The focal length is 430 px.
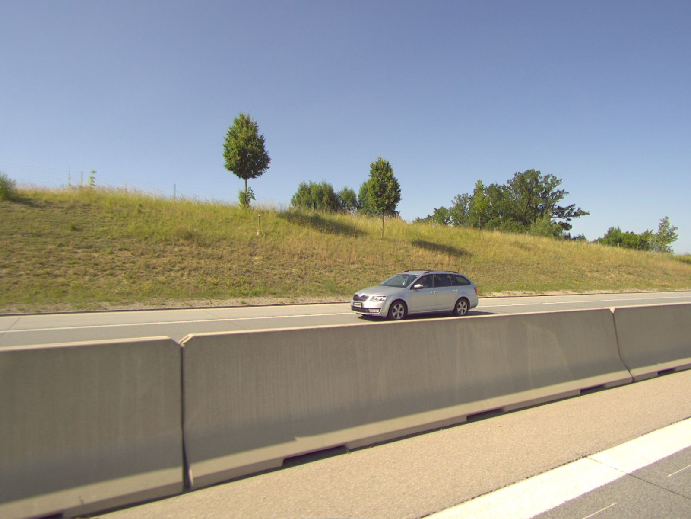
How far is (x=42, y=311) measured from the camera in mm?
13350

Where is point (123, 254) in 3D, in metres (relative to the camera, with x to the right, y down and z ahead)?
(-10.21, -0.24, 19.43)

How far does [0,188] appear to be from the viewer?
2162 cm

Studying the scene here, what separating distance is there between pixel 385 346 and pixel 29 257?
61.5 ft

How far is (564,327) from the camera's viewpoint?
18.5ft

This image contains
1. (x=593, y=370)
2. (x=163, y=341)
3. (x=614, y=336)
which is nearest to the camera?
(x=593, y=370)

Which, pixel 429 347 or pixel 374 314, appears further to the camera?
pixel 374 314

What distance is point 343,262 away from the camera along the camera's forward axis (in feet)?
81.5

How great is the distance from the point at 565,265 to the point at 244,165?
27305mm

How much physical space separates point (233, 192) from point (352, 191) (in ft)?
88.4

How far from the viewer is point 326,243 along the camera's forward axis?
87.2ft

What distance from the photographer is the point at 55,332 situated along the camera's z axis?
9256mm

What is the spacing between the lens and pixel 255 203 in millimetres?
30324

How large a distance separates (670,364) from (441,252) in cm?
2393

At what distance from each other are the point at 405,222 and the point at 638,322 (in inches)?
1197

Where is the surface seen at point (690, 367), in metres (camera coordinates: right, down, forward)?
(5.43, 1.63, 6.76)

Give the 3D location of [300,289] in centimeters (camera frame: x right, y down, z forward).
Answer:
(-214, 139, 2032)

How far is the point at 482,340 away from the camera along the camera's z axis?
478cm

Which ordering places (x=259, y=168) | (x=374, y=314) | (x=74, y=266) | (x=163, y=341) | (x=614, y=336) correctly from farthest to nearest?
(x=259, y=168) > (x=74, y=266) > (x=374, y=314) > (x=163, y=341) > (x=614, y=336)

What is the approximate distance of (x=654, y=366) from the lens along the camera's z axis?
645cm

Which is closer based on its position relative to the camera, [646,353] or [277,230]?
[646,353]

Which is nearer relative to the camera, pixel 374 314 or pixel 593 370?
pixel 593 370

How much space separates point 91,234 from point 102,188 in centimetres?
573
